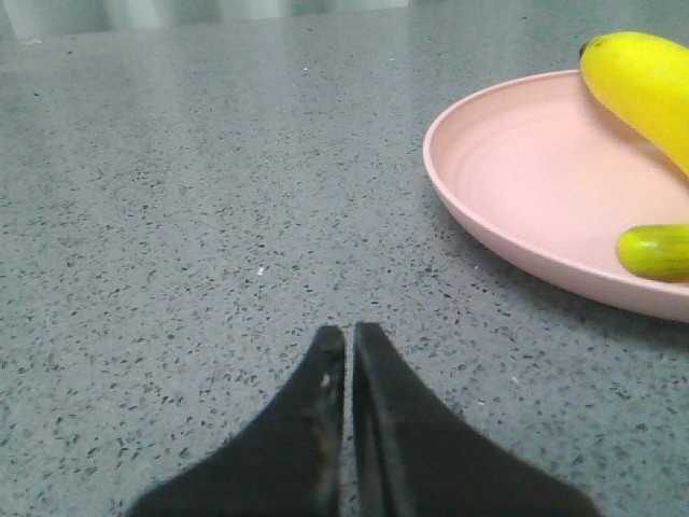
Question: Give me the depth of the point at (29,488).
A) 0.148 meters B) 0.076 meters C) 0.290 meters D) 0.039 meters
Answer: A) 0.148 meters

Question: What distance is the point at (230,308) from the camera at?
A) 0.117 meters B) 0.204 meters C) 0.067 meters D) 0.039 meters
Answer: B) 0.204 meters

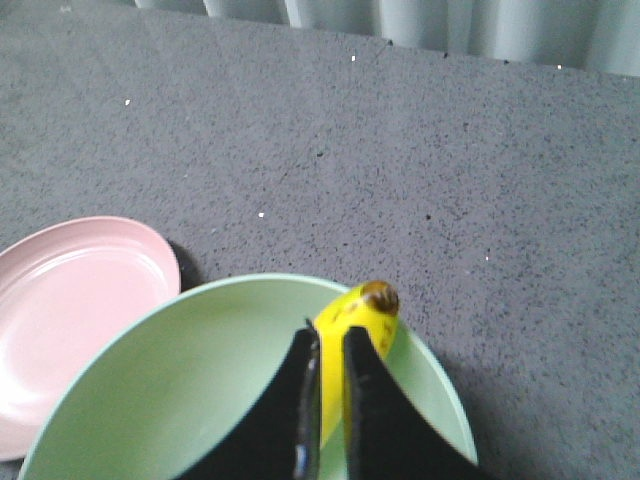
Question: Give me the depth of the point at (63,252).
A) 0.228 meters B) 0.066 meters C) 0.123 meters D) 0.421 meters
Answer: D) 0.421 meters

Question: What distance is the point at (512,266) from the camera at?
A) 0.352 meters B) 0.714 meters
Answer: A) 0.352 meters

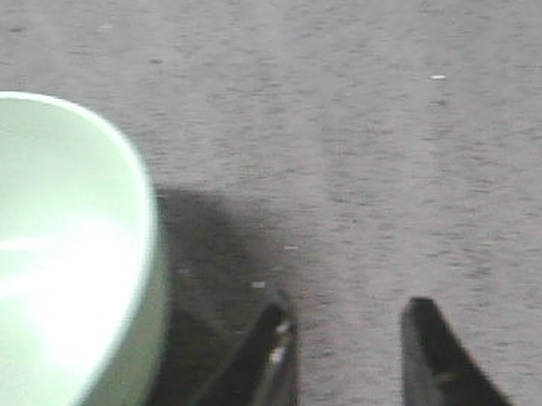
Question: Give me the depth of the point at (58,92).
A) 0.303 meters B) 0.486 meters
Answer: B) 0.486 meters

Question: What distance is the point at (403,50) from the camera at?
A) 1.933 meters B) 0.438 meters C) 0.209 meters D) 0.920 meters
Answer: B) 0.438 meters

